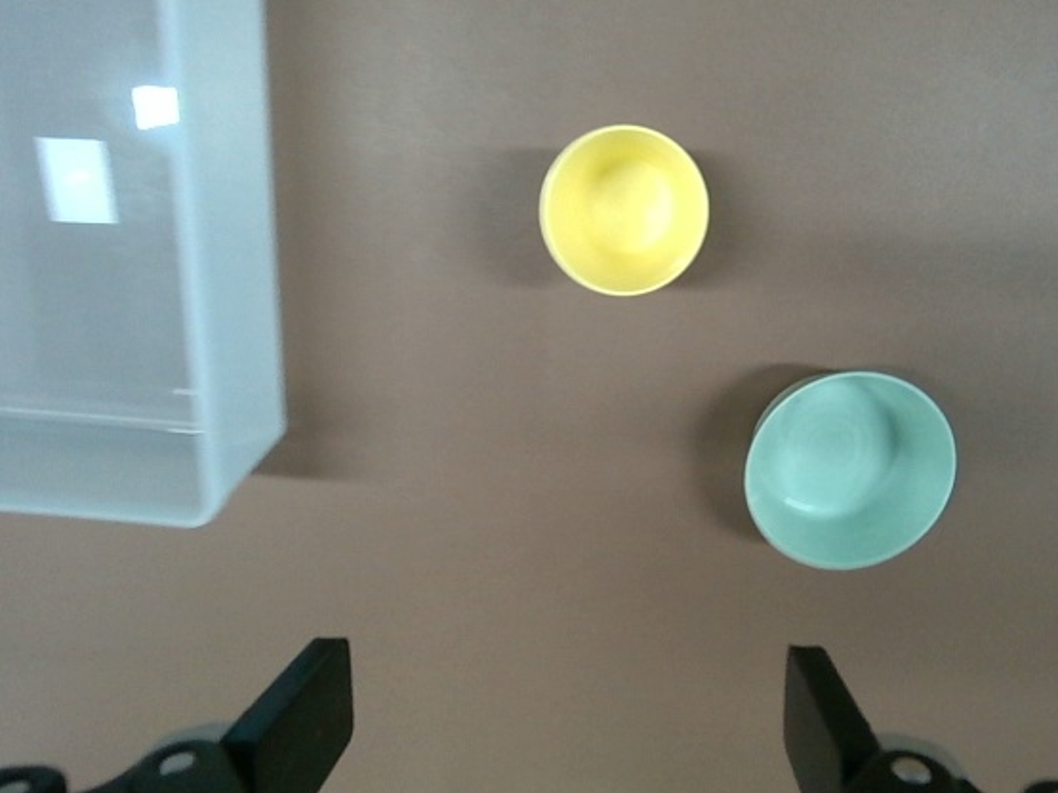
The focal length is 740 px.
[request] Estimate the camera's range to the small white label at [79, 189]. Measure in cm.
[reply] 41.7 centimetres.
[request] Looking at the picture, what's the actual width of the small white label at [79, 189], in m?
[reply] 0.037 metres.
